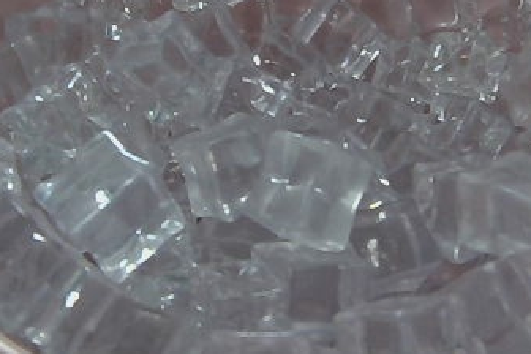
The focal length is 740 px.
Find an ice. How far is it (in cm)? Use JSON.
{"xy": [308, 192], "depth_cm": 18.2}
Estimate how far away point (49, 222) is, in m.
0.164
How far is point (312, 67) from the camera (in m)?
0.240
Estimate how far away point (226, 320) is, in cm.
15.9
